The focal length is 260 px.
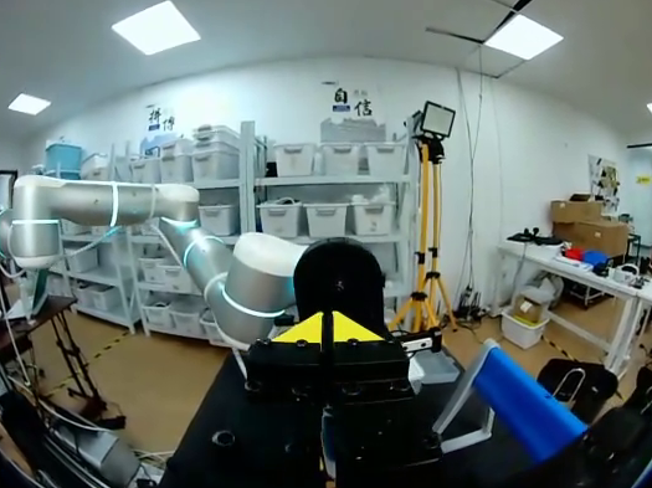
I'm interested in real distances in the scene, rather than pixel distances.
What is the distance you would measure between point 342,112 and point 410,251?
138.0 cm

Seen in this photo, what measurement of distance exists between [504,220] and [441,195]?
0.874m

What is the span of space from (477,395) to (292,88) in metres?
2.551

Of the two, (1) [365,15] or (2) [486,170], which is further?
(2) [486,170]

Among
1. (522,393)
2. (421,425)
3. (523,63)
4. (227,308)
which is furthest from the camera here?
(523,63)

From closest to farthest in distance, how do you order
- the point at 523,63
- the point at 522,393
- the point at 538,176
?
the point at 522,393, the point at 523,63, the point at 538,176

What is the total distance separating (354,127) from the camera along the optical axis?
2.188 metres

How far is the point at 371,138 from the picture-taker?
2.205 m

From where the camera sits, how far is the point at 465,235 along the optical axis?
234.7cm

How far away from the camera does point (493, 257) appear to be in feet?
7.900

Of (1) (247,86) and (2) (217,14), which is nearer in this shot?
(2) (217,14)

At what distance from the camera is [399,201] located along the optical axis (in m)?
2.151

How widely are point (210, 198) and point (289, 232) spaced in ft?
3.135

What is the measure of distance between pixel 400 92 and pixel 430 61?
53.8 centimetres

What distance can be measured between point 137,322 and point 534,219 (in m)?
4.603

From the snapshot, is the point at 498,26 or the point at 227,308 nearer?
the point at 227,308

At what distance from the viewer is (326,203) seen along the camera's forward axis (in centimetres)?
219.3

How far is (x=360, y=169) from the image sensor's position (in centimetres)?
188.3

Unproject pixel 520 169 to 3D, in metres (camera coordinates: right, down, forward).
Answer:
(2.190, -0.782, 2.252)

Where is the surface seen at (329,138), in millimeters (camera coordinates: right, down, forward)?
(32, -939, 2206)

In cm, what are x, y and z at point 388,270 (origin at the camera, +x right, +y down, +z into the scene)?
(56.2, 24.1, 233.3)

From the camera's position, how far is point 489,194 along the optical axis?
229.5 centimetres

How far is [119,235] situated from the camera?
192.5 cm
